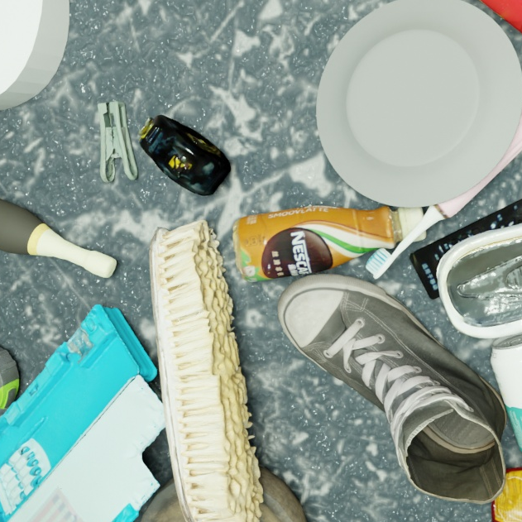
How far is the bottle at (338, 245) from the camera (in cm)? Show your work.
Edge pixels: (233, 246), (422, 218)
Actual size across the line of sight ≈ 16.8 cm
Size in the image = √((422 - 233)² + (246 - 218)²) = 191 px
Focal length ≈ 760 px
Depth = focal length × actual size / size in the image = 760 × 16.8 / 191 = 66.8 cm
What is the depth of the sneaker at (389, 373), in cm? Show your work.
Edge pixels: (305, 276), (495, 499)
Actual size across the line of sight ≈ 24.6 cm
Size in the image = √((495 - 305)² + (499 - 276)²) = 293 px
Depth = focal length × actual size / size in the image = 760 × 24.6 / 293 = 63.8 cm
